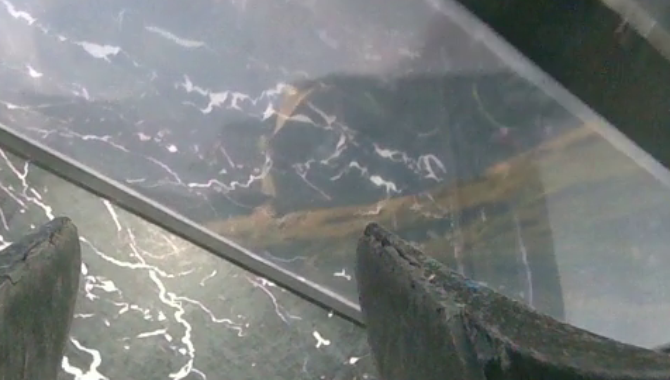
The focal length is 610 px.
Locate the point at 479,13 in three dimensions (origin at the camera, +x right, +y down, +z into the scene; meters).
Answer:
(0.022, -0.028, 0.098)

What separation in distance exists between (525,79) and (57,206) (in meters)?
0.319

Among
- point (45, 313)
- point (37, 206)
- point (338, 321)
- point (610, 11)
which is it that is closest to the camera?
point (610, 11)

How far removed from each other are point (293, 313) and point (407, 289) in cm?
34.7

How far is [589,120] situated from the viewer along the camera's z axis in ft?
0.379

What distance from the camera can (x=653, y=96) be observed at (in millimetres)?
105

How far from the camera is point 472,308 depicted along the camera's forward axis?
0.311 ft

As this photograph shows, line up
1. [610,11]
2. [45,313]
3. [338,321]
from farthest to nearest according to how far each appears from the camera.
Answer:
[338,321] > [45,313] > [610,11]

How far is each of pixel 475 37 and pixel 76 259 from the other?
0.324ft

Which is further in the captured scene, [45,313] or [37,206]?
[37,206]

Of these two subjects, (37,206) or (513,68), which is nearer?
(513,68)

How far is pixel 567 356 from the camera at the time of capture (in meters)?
0.073

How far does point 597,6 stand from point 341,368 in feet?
1.359

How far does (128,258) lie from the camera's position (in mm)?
381

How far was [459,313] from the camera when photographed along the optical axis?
0.092 metres

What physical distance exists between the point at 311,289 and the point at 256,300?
0.044m

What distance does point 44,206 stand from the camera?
35.0 centimetres

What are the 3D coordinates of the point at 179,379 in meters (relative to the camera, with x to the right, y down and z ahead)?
(-0.106, 0.129, 0.408)

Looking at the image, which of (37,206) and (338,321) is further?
(338,321)

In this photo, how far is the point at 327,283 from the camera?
45.4 cm

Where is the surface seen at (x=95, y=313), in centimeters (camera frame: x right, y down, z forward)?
(-15.3, 7.9, 37.4)

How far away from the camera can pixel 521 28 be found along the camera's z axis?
0.099 meters
